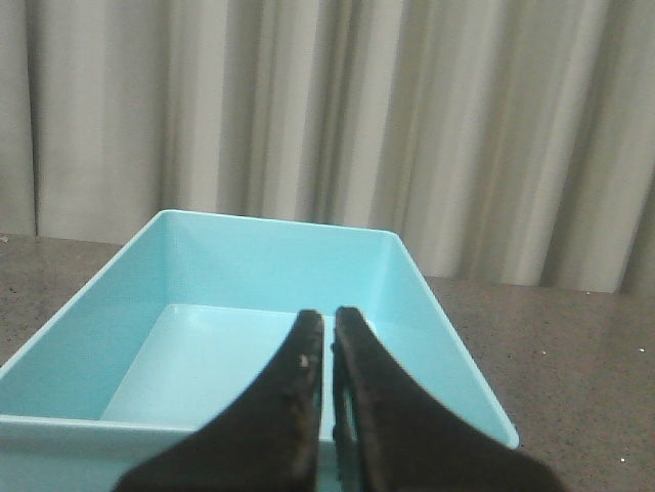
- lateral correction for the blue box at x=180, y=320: left by 0.138 m
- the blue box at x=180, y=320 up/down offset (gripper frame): down by 0.187 m
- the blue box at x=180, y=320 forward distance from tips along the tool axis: 0.333 m
